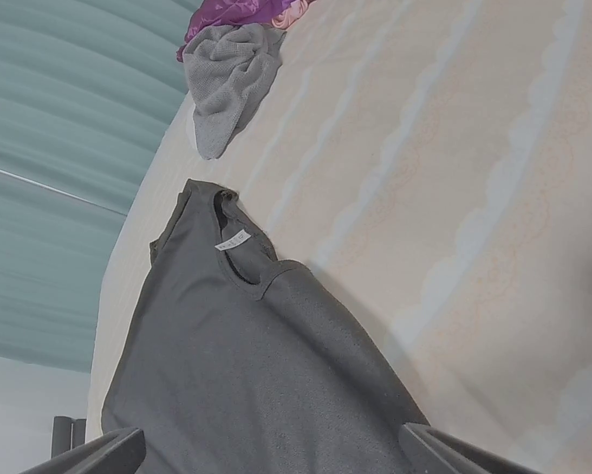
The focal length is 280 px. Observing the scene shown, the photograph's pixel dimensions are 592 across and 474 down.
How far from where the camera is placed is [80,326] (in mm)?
1736

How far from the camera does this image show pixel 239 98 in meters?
0.356

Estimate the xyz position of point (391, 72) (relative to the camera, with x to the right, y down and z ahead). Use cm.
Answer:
(7.4, -12.7, 20.4)

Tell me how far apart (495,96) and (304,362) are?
0.609 feet

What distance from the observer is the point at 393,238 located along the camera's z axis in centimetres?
15.4

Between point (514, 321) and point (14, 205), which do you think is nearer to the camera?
point (514, 321)

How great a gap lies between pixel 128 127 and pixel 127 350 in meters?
1.358

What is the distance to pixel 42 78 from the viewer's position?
3.307 feet

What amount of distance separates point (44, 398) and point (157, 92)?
8.045 ft

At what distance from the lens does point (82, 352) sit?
184.2cm

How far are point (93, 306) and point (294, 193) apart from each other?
84.99 inches

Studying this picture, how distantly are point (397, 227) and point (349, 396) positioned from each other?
3.68 inches

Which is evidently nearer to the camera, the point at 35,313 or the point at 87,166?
the point at 87,166

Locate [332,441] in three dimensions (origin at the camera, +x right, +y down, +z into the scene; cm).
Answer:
(2.1, 10.1, 11.7)

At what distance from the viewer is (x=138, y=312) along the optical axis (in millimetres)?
432

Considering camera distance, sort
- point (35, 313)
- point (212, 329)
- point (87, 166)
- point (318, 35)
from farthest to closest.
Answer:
point (35, 313), point (87, 166), point (318, 35), point (212, 329)

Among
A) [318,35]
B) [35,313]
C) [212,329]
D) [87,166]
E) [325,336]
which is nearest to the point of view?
[325,336]

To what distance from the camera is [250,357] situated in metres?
0.190

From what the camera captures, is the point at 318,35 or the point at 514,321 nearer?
the point at 514,321

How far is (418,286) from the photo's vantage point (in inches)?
5.21

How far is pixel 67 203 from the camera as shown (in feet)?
4.428

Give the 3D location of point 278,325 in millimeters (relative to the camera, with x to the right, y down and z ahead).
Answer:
(-11, 59, 180)

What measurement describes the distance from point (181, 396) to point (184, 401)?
1.0 cm
